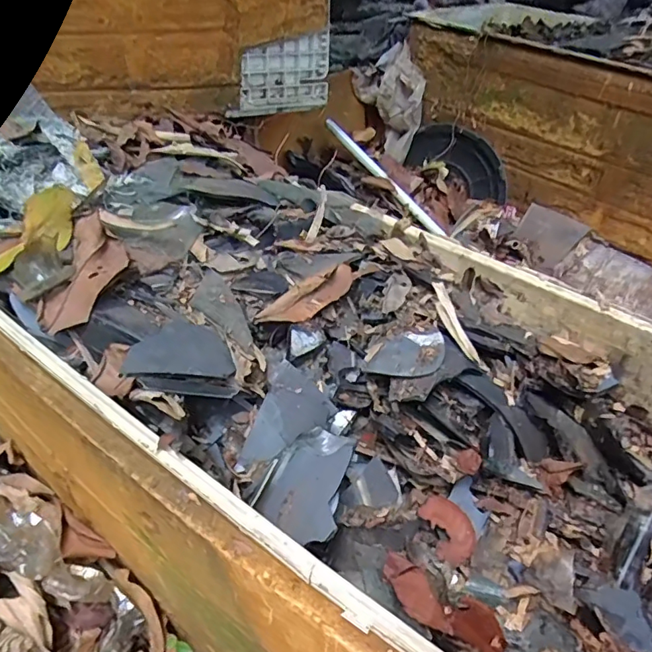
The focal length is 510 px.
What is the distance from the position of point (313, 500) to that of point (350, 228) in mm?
408

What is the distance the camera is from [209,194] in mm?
761

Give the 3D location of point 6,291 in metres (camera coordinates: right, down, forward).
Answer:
(-0.360, -0.039, 0.579)

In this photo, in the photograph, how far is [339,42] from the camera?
4.738 ft

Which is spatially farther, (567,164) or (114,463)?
(567,164)

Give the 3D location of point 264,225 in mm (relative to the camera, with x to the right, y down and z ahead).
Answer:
(-85, -138, 709)

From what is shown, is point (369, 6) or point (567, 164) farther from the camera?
point (369, 6)

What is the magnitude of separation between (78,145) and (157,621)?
2.101 ft

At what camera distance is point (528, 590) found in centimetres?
52.5

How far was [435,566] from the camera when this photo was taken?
1.793ft

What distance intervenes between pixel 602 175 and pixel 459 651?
3.714ft

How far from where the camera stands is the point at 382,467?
2.023 feet

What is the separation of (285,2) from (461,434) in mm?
865

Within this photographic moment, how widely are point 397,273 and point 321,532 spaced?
0.368 metres

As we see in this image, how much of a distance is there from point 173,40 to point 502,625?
3.275 ft

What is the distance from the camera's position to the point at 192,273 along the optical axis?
2.156ft

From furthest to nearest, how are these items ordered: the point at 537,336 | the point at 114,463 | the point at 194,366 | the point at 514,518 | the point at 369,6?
the point at 369,6 > the point at 537,336 > the point at 514,518 > the point at 194,366 > the point at 114,463

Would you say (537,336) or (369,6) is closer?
(537,336)

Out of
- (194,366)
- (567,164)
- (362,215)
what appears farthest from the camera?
(567,164)

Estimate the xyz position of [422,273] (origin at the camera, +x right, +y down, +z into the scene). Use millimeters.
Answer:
(134, -73, 717)

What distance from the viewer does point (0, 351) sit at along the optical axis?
0.513 metres

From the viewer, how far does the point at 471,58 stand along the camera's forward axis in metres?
1.283

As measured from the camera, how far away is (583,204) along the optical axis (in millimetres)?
1292
